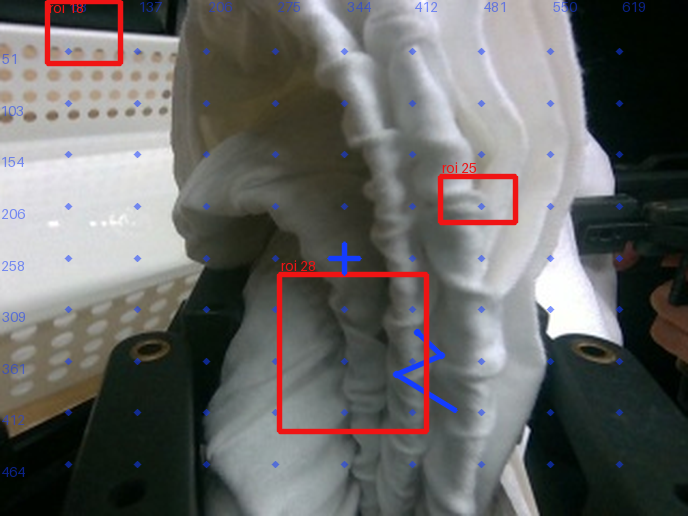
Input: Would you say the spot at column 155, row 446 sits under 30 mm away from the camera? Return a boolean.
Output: False
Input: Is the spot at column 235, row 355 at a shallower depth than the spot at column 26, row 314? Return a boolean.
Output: True
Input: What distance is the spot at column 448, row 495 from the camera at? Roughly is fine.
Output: 64 mm
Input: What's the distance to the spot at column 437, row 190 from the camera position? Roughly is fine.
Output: 57 mm
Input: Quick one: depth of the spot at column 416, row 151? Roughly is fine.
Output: 58 mm
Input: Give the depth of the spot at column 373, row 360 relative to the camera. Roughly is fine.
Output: 70 mm
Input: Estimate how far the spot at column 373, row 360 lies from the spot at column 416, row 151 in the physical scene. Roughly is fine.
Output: 31 mm
